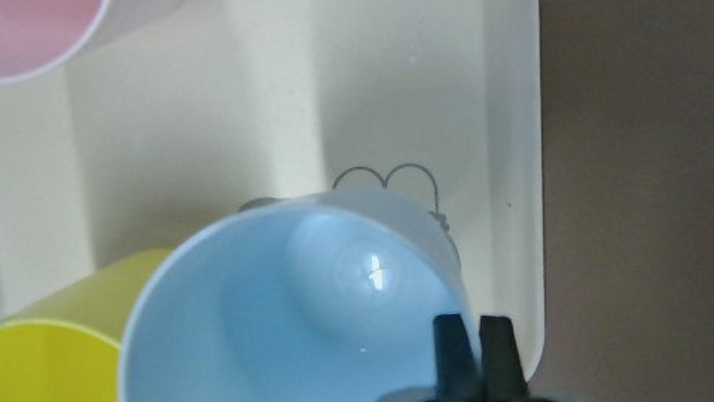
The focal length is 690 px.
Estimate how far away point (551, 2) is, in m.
0.252
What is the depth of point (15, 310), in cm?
28.1
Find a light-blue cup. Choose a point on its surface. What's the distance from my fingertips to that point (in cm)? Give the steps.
Where the fingertips would meet: at (482, 357), depth ≈ 16.0 cm
Light-blue cup: at (277, 346), depth ≈ 19.7 cm
Forward = object depth − fingertip depth = 19.7 − 16.0 = 3.7 cm
Right of the fingertips ≈ -5.6 cm
Down from the fingertips ≈ 1.0 cm
Distance = √(forward² + right² + down²) = √(3.7² + (-5.6)² + 1.0²) = 6.8 cm
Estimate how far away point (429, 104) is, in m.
0.259
